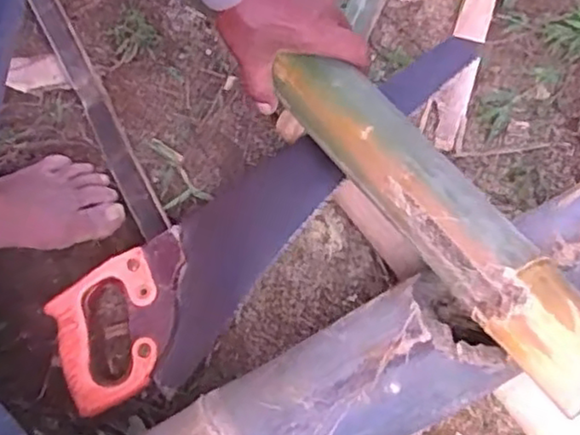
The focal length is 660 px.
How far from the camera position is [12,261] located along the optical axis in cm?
62.2

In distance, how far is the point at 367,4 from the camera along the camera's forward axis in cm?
70.1

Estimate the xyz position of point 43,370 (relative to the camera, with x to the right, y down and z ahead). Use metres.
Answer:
(-0.223, 0.139, 0.591)

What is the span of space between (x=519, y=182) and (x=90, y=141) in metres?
0.43

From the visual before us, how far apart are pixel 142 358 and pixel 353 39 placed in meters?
0.32

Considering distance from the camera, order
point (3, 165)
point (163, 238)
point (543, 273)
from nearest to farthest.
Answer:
1. point (543, 273)
2. point (163, 238)
3. point (3, 165)

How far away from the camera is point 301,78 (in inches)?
20.54

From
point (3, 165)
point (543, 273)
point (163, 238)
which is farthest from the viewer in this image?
point (3, 165)

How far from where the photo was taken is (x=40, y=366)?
59.1 cm

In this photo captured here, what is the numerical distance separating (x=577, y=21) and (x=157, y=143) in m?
0.45

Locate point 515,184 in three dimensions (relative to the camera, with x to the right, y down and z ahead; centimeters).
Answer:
(22.3, -3.3, 66.9)

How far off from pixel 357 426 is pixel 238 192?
0.28m

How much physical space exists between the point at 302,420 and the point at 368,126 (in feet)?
0.70

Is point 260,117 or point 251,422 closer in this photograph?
point 251,422

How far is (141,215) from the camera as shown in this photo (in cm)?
63.4

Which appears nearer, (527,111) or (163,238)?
(163,238)

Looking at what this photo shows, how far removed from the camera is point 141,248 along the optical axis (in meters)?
0.58

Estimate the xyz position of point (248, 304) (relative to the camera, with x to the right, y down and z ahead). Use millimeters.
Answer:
(-39, 81, 619)

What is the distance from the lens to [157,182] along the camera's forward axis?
2.147 feet

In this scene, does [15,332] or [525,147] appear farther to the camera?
[525,147]

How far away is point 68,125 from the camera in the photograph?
2.207 feet

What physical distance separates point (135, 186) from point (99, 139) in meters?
0.07

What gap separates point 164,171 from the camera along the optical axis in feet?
2.15
